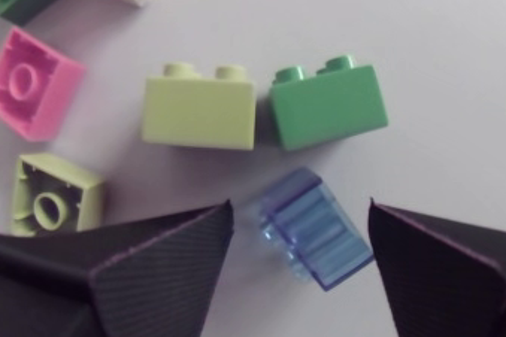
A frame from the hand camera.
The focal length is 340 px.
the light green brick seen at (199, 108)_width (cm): 2.0
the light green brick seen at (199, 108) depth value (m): 0.090
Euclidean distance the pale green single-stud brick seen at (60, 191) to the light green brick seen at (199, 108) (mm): 61
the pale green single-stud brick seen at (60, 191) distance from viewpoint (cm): 9.3
